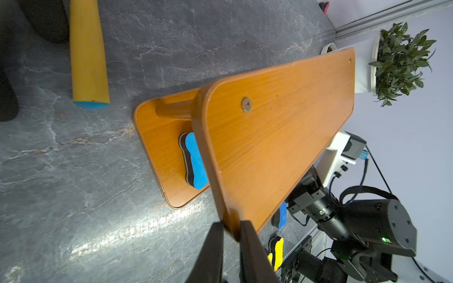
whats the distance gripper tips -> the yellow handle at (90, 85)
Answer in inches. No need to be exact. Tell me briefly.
Something like 6 inches.
